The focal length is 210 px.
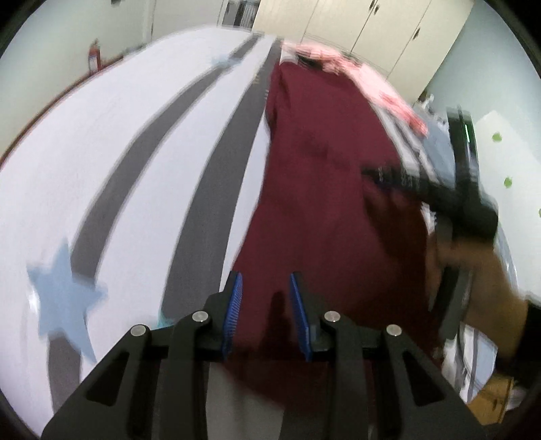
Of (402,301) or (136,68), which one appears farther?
(136,68)

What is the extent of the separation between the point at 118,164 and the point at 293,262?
196 mm

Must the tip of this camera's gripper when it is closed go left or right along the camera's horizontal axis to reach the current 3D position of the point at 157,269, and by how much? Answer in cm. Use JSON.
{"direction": "left", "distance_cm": 8.0}

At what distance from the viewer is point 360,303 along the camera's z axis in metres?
0.15

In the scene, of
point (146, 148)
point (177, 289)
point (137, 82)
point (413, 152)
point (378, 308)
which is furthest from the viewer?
point (413, 152)

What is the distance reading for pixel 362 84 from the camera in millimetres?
513

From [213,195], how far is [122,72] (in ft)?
1.30

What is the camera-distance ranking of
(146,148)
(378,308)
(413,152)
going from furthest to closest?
(413,152) → (146,148) → (378,308)

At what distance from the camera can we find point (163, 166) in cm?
18.3

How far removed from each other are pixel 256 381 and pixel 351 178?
0.23 metres

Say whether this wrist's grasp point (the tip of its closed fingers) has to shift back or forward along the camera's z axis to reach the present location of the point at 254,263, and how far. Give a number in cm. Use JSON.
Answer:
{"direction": "forward", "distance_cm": 2.7}

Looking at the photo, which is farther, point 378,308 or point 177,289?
point 378,308

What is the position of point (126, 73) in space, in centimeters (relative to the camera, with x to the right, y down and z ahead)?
(-28.7, -30.5, 27.4)

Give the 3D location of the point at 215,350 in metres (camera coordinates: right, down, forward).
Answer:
(-0.018, 0.046, 0.061)

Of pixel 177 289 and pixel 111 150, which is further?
pixel 111 150

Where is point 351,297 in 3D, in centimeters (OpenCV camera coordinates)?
(7.1, 6.4, 15.4)

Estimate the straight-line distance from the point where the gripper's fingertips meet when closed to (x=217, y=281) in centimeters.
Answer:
3.9

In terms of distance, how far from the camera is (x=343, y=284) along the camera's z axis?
0.521 feet

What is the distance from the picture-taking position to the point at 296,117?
0.860ft

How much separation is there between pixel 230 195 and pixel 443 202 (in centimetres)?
18.8

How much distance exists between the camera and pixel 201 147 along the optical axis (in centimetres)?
20.9

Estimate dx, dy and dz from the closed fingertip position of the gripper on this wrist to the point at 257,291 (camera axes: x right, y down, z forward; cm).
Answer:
(-0.6, 1.7, 1.6)

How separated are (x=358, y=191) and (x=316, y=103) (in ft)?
0.67

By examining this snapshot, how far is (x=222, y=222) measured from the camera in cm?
17.1

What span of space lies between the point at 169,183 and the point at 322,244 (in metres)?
0.15

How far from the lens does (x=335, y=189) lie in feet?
0.69

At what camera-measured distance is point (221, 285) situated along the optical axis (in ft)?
0.47
